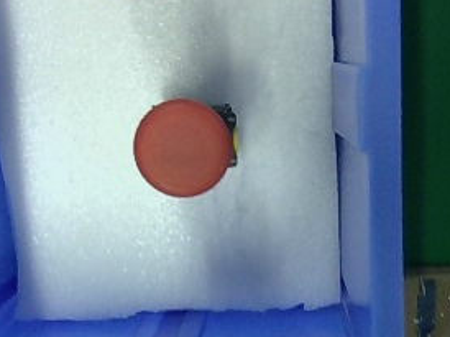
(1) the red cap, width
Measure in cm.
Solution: 3.8 cm
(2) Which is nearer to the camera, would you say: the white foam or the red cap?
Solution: the red cap
